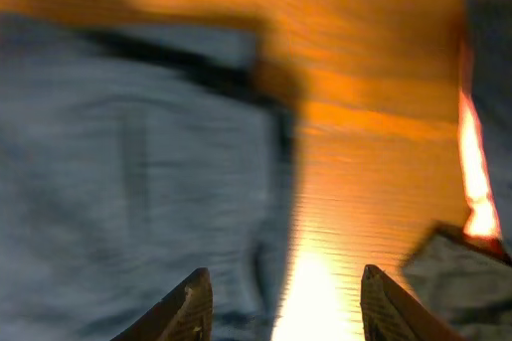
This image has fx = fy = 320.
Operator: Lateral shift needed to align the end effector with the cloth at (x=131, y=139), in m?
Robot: Left: 0.127 m
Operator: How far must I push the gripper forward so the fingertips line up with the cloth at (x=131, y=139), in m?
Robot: ~0.180 m
